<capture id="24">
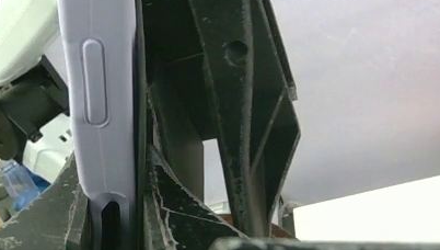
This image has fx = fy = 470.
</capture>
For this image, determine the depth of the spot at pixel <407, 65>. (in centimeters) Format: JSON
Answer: {"estimate_cm": 68.4}
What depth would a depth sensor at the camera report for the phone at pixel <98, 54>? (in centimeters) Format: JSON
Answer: {"estimate_cm": 7.5}
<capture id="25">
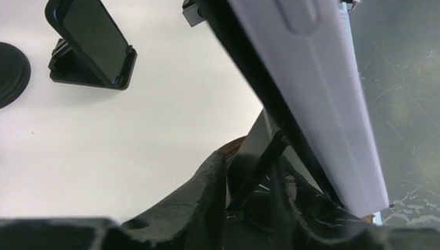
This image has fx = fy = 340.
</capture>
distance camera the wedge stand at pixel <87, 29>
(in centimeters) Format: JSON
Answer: {"estimate_cm": 41.4}
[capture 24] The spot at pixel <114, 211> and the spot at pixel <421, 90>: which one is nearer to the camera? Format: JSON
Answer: {"estimate": "spot at pixel <114, 211>"}
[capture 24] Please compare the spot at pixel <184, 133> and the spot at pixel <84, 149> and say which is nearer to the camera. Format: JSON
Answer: {"estimate": "spot at pixel <84, 149>"}
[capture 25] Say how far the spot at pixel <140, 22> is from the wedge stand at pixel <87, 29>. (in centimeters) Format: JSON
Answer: {"estimate_cm": 15.0}
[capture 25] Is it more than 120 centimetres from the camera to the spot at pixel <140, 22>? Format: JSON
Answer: {"estimate": false}
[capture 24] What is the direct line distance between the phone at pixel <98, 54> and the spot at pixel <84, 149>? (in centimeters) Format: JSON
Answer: {"estimate_cm": 2.2}
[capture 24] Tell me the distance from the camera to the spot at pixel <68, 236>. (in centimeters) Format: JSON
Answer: {"estimate_cm": 7.6}
